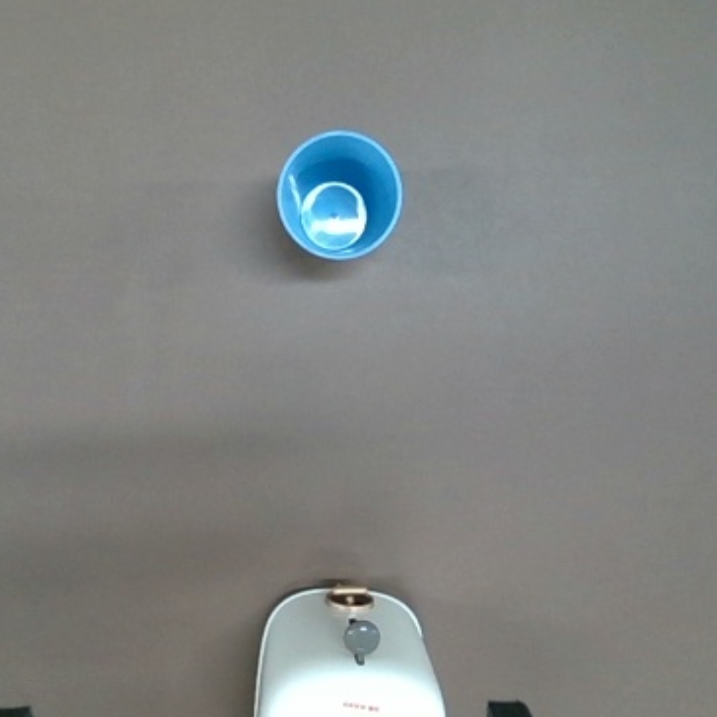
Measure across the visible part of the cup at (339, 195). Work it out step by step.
Physical size ≈ 8.9 cm
Opposite edges: (278, 195), (400, 195)
Size in the image = 400 - 278 = 122 px
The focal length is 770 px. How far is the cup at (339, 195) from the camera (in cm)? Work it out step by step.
Distance from the camera = focal length × physical size / size in the image = 770 × 8.9 / 122 = 56.2 cm
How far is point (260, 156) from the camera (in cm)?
60.1
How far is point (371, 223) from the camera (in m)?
0.58
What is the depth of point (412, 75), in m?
0.59
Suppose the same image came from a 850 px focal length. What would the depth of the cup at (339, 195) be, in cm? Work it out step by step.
Distance from the camera = focal length × physical size / size in the image = 850 × 8.9 / 122 = 62.0 cm
